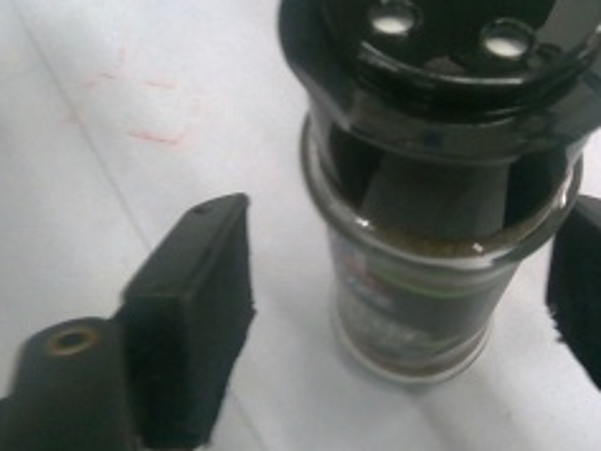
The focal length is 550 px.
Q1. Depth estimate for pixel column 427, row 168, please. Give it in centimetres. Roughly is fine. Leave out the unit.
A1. 6

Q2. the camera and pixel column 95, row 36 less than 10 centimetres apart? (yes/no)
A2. no

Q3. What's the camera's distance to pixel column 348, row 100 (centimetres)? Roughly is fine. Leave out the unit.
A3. 6

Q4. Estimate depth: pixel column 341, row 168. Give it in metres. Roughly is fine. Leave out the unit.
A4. 0.07

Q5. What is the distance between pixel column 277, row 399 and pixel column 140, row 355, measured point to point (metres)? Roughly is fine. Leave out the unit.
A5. 0.08

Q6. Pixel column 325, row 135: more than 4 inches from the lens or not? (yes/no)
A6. no

